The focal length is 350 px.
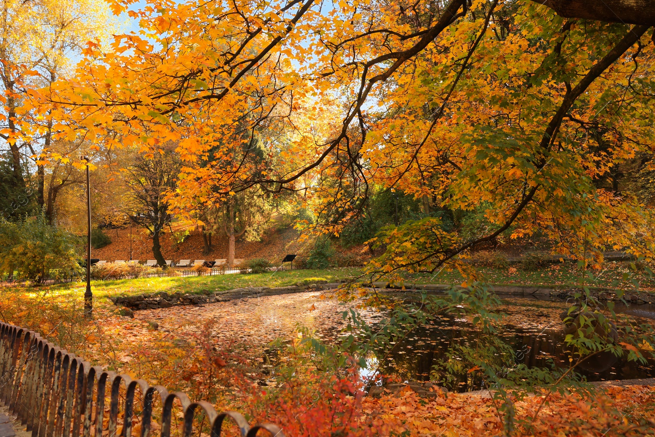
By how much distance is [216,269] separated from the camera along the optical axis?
68.6ft

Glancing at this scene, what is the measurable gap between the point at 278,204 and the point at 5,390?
69.7ft

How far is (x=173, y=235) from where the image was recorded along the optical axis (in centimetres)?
2861

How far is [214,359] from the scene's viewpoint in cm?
341

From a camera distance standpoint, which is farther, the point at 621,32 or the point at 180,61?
the point at 621,32

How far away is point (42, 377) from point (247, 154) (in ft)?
11.5

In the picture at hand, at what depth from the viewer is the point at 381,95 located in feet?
24.0

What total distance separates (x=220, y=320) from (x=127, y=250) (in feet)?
95.3

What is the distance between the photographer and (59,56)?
1758cm

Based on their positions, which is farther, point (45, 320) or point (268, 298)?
point (268, 298)

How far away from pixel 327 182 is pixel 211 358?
4.95 m

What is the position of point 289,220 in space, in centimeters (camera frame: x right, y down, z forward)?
(-346, 19, 3180)

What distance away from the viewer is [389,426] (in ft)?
5.94

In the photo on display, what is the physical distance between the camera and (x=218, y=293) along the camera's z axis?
15047 millimetres

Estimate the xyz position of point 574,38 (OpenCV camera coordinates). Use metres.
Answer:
(3.19, -2.31, 4.48)

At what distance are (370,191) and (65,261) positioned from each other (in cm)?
1297

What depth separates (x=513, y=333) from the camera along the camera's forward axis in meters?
9.00

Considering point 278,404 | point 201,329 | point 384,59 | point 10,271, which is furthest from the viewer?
point 10,271

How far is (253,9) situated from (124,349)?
5.80 m

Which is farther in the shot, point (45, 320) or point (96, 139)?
point (45, 320)

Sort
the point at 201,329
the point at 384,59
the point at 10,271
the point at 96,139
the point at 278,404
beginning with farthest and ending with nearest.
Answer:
the point at 10,271 → the point at 201,329 → the point at 384,59 → the point at 96,139 → the point at 278,404

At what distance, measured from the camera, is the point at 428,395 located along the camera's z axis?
5.07m

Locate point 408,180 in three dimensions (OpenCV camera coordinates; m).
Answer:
(1.50, -0.70, 6.45)
